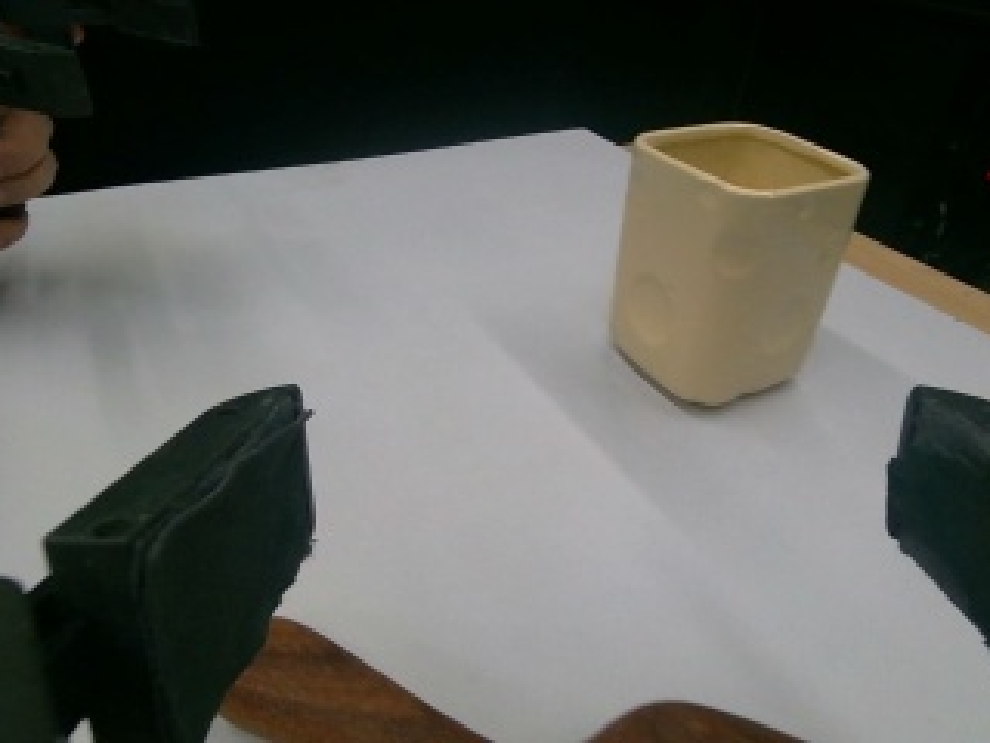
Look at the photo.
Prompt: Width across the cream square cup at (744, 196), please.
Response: 9.6 centimetres.

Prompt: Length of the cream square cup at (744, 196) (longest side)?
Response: 13.7 centimetres.

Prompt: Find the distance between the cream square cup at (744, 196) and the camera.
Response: 25.3 centimetres.

